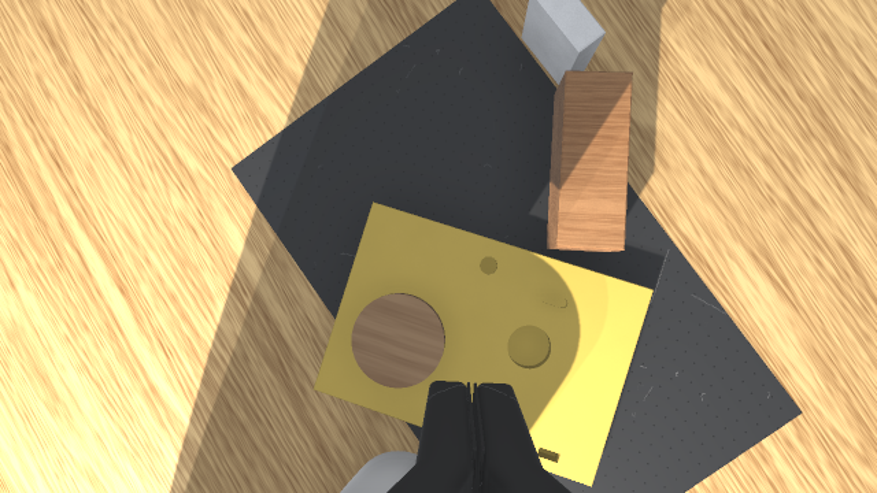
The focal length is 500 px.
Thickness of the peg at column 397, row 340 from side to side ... 5.5 centimeters
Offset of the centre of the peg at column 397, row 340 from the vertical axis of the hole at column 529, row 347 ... 7.7 centimeters
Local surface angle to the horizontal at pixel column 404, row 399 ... 0°
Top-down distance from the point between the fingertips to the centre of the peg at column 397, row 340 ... 4.5 centimeters
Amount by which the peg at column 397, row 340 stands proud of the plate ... 0.8 centimeters
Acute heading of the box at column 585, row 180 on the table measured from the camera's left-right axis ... 87°
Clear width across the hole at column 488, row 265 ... 1.1 centimeters
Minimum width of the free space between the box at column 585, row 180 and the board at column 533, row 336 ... 0.5 centimeters
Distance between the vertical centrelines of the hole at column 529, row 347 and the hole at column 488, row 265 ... 5.3 centimeters
